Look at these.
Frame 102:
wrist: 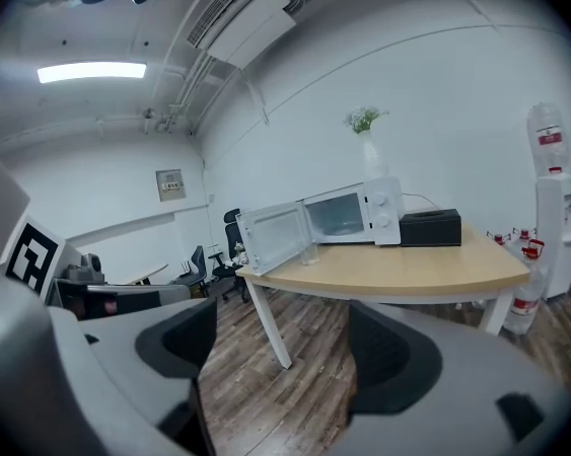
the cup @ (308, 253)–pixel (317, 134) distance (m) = 1.26
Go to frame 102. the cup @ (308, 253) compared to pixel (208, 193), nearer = cup @ (308, 253)
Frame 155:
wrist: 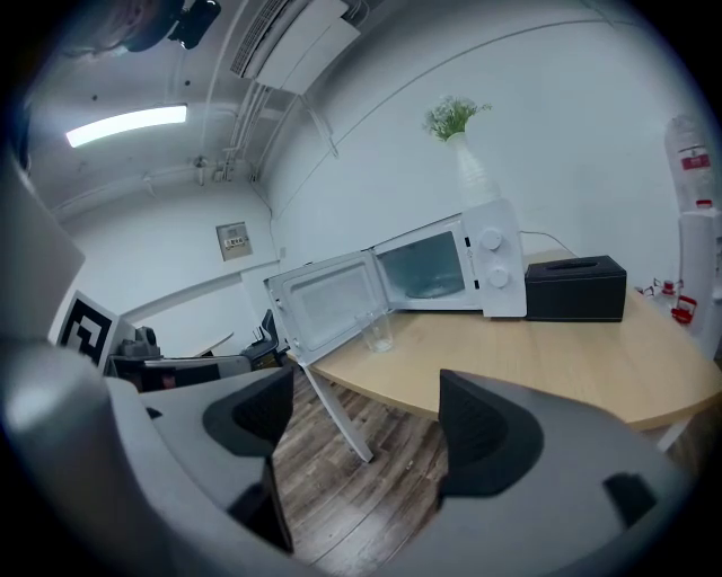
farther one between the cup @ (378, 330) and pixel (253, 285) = pixel (253, 285)
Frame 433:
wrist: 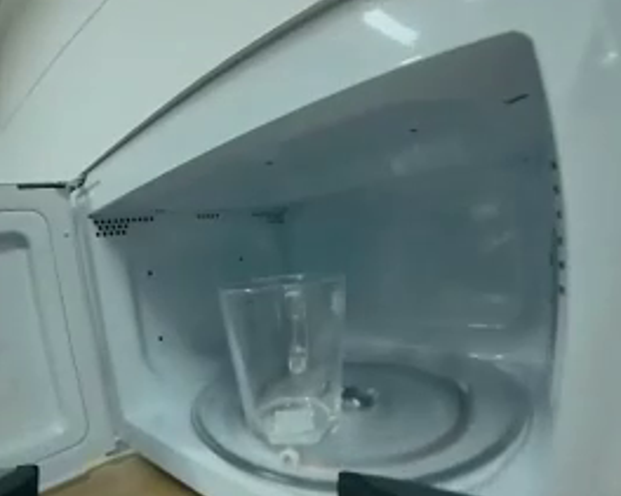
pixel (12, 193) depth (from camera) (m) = 0.20
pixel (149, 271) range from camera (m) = 0.30
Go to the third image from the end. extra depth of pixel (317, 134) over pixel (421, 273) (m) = 1.01
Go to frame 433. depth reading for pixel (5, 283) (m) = 0.19
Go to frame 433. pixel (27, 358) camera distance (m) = 0.20
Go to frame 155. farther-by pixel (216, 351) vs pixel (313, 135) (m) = 0.36
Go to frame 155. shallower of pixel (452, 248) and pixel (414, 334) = pixel (414, 334)
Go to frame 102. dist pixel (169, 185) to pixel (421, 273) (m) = 3.19
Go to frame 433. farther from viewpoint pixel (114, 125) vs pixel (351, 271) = pixel (114, 125)
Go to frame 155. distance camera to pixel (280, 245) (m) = 2.60
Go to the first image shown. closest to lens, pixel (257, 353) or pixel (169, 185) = pixel (257, 353)
